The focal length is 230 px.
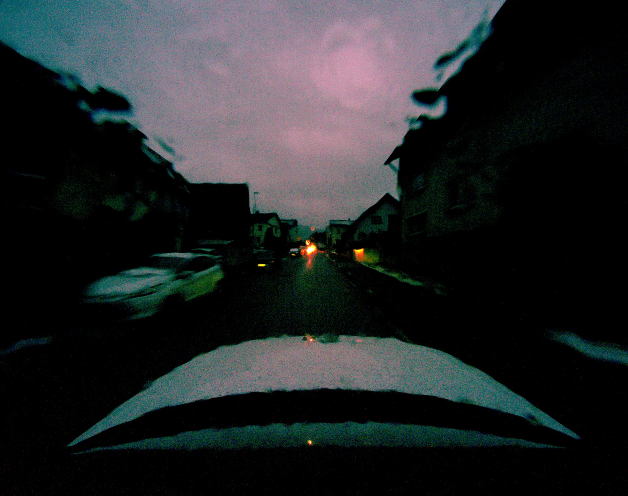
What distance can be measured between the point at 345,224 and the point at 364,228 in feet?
103

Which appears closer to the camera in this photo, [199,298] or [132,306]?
[132,306]

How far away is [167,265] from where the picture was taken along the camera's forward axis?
557 cm

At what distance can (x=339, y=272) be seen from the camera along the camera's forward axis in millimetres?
14263

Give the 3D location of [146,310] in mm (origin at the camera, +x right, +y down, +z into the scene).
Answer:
(-3409, 1251, 4662)

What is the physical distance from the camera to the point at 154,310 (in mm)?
4752

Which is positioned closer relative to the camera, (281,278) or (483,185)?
(483,185)

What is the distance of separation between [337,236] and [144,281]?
212 ft

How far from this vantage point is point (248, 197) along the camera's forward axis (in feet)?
82.4

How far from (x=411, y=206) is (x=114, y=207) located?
702 inches

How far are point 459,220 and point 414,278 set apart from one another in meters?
2.96

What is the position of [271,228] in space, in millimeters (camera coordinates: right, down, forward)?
(-8561, -3217, 43116)

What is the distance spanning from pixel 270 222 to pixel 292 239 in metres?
27.3

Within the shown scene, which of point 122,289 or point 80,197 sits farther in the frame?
point 80,197

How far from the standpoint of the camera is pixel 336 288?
863 centimetres

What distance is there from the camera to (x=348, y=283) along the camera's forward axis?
983 centimetres

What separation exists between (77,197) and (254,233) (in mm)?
38252

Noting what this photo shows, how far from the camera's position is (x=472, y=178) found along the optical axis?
8.88m

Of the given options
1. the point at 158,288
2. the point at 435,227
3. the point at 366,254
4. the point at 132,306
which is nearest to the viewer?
the point at 132,306

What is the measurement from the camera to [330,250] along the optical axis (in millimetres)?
69836

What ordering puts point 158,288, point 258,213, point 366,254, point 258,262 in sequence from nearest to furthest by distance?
1. point 158,288
2. point 258,262
3. point 366,254
4. point 258,213

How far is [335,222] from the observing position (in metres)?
69.2

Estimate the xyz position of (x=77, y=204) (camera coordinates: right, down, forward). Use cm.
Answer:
(-1212, -209, 1180)
